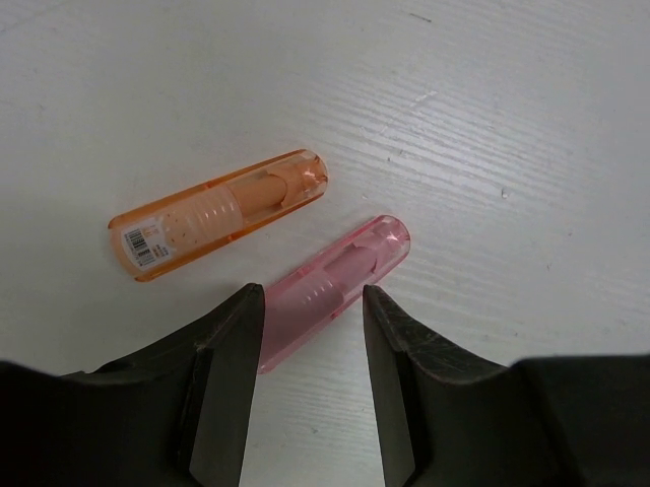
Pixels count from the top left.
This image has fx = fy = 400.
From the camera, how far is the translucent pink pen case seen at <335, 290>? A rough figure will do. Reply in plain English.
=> In this image, the depth of the translucent pink pen case seen at <335, 290> is roughly 16 cm.
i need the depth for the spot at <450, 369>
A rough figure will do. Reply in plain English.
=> The range from the camera to the spot at <450, 369> is 7 cm.
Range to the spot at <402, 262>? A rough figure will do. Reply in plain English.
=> The camera's distance to the spot at <402, 262> comes out to 17 cm.
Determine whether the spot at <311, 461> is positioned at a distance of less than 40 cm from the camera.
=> yes
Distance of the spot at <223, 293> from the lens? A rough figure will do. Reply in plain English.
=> The spot at <223, 293> appears at a camera distance of 16 cm.
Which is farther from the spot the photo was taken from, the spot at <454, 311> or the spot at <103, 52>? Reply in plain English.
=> Between the spot at <454, 311> and the spot at <103, 52>, the greater distance from the camera belongs to the spot at <454, 311>.
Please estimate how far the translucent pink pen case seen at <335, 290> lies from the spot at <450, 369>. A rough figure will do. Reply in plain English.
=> The real-world distance between the translucent pink pen case seen at <335, 290> and the spot at <450, 369> is approximately 9 cm.
